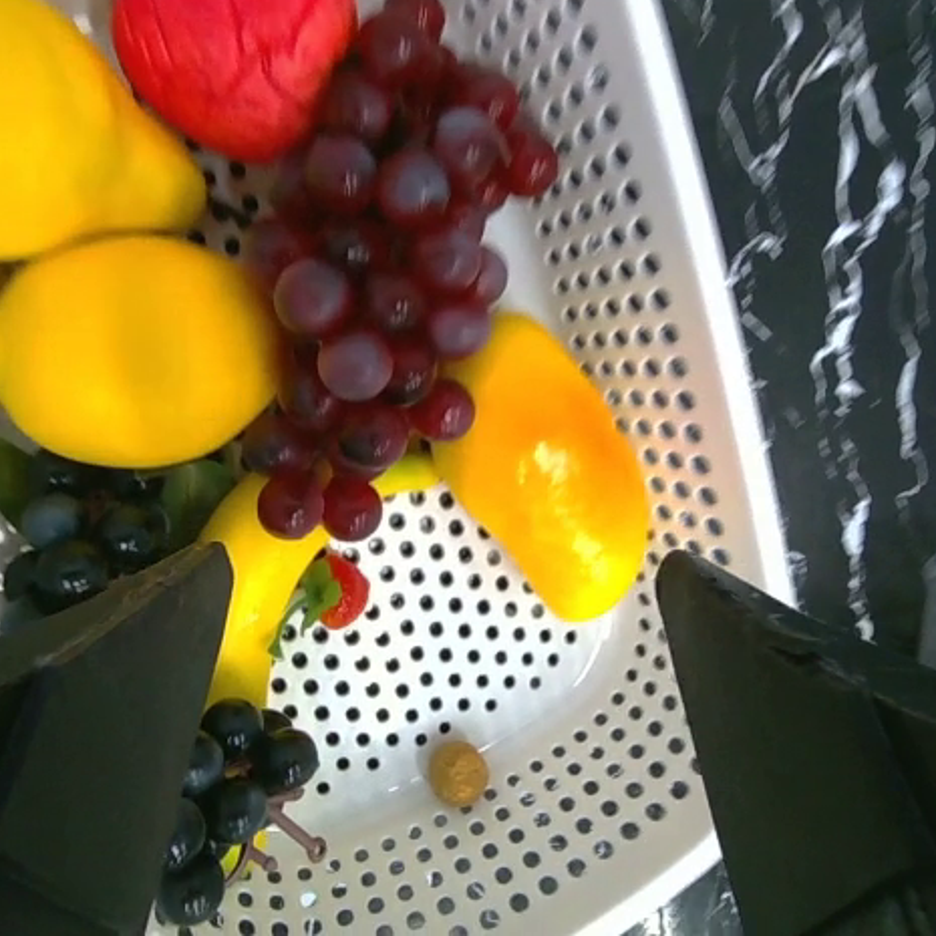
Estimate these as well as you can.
Question: Measured only along the gripper's pointing direction, how far away from the fingertips is the red strawberry near (345, 592)?
Answer: roughly 0.063 m

Question: For this image, determine the depth of the small tan ball near (455, 771).
Answer: roughly 0.303 m

Question: How far must the arm move sideways so the gripper is aligned with the banana near (260, 572)?
Answer: left by 0.060 m

Question: tool tip to the orange-yellow fruit near (552, 476), distance please
Answer: roughly 0.118 m

Question: Estimate how far the basket near (695, 333) sits to the left or right of the gripper tips.
Answer: right by 0.077 m

Question: How far is the red strawberry near (345, 592) displaced sideways from the gripper fingers?
Answer: left by 0.037 m

